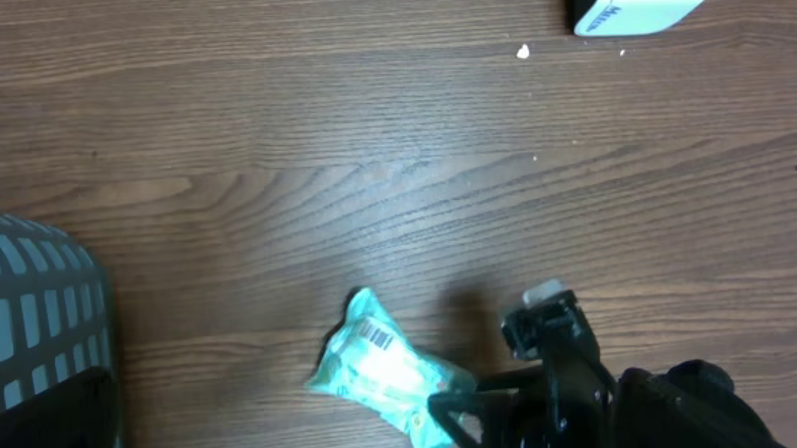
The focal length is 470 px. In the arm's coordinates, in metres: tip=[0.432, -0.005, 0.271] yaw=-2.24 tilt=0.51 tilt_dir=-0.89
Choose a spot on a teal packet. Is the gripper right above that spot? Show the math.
Teal packet: pixel (374, 371)
Going straight down, the gripper lands at: (315, 283)
Offset right in the image ≈ 0.043 m
Offset up in the image ≈ -0.064 m
Image right, in the arm's axes = (cos(yaw), sin(yaw)) = (cos(-2.24), sin(-2.24)) = (-0.620, -0.784)
Image up, in the arm's axes = (-sin(yaw), cos(yaw)) = (0.784, -0.620)
Move = offset right · image right + offset up · image up = 0.043 · (-0.620, -0.784) + (-0.064) · (0.784, -0.620) = (-0.077, 0.006) m
Goal = tip + move = (0.432, -0.005) + (-0.077, 0.006) = (0.355, 0.001) m
Length of the move = √((-0.077)² + 0.006²) = 0.077 m
Lined up (within 0.02 m)? 0.077 ≥ 0.02, so no
